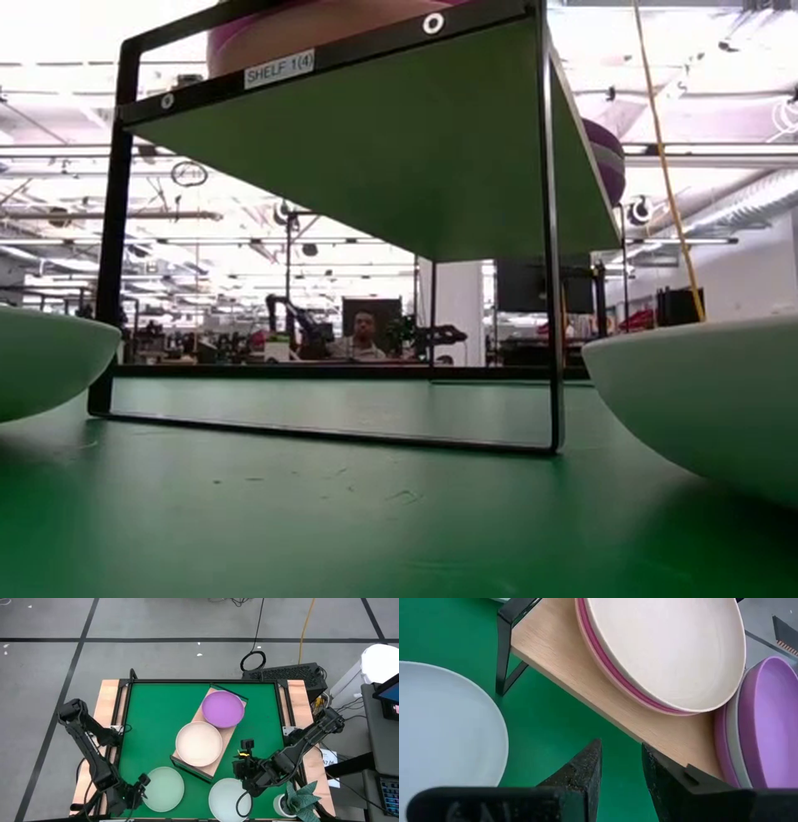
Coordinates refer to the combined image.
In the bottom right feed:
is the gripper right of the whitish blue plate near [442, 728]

Yep

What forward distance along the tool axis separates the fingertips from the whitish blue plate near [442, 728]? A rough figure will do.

12 cm

